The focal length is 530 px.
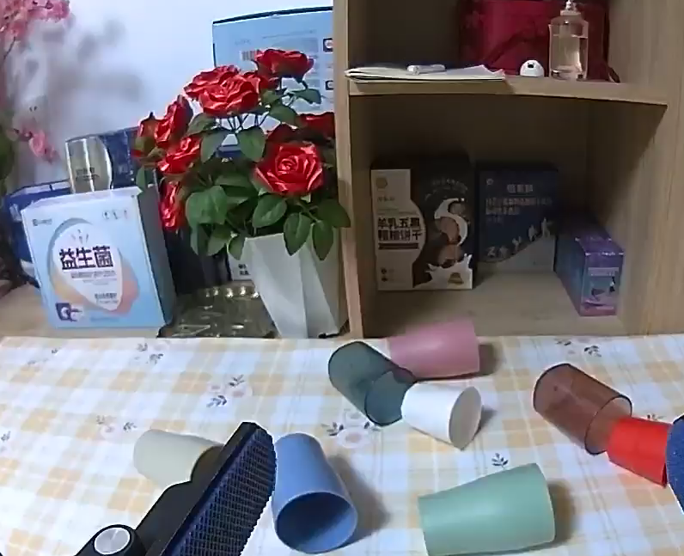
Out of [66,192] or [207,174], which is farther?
[66,192]

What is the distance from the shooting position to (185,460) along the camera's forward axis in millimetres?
450

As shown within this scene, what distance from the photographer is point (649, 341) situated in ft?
2.17

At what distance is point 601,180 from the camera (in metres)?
0.83

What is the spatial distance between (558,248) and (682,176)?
350 mm

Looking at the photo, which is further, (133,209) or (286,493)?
(133,209)

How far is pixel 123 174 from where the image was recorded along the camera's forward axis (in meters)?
0.92

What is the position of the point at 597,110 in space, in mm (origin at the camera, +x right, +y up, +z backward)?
(445, 308, -838)

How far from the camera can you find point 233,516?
94mm

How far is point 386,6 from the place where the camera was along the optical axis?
85.6cm

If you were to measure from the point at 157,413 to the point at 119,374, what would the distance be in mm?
131

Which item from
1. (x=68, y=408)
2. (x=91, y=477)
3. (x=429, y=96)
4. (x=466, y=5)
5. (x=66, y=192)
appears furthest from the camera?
(x=66, y=192)

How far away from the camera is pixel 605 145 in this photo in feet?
2.65

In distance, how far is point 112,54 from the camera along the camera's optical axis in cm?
100.8

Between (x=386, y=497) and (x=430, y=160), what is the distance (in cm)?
60.3

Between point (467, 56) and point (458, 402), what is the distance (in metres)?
0.58

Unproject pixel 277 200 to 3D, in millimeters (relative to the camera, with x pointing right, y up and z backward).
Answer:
(-83, 95, -656)

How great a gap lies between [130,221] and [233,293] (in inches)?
9.95

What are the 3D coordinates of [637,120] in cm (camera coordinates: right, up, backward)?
(41.8, 23.6, -66.1)

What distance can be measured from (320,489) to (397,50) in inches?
29.92

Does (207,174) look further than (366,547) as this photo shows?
Yes

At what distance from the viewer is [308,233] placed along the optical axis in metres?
0.65

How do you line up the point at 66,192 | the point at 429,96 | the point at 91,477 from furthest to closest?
the point at 66,192 > the point at 429,96 > the point at 91,477
